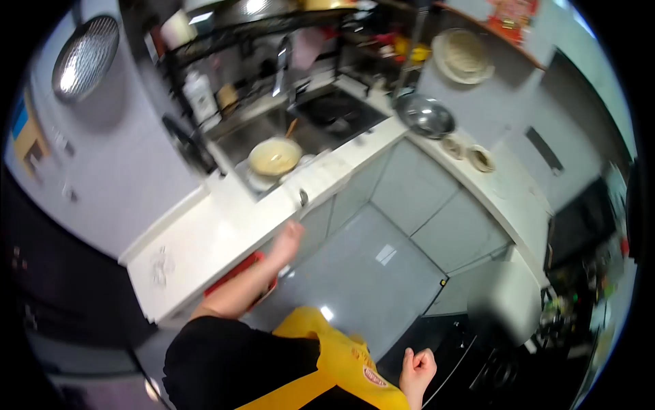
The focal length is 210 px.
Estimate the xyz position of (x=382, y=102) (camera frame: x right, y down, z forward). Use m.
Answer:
(0.313, -0.570, 0.979)

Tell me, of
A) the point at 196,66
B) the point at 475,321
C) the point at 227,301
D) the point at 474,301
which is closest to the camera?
the point at 227,301

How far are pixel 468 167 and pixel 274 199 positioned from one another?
904 mm

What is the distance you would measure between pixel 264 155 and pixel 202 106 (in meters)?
0.328

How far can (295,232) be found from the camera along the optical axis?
1.658 feet

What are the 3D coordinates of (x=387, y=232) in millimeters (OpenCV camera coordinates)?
(480, 167, 1532)

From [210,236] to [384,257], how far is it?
4.067ft

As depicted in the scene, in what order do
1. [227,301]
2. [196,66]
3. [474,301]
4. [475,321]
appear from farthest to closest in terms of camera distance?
[474,301] → [475,321] → [196,66] → [227,301]

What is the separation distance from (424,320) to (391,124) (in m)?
1.187

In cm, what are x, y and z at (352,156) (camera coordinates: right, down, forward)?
(11.4, -20.9, 79.2)

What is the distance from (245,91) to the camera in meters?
0.757

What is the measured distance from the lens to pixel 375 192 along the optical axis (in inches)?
59.06

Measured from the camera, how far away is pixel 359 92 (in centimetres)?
100.1

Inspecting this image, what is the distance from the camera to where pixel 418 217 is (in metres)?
1.323

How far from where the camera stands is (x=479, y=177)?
2.690 feet

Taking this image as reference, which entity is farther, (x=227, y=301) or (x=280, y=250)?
(x=280, y=250)

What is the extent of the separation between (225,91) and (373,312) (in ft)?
5.485

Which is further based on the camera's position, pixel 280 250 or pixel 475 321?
pixel 475 321

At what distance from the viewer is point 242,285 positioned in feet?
1.272

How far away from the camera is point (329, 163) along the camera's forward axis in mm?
759

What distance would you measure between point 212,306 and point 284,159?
0.671m

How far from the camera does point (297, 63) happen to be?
79.6cm
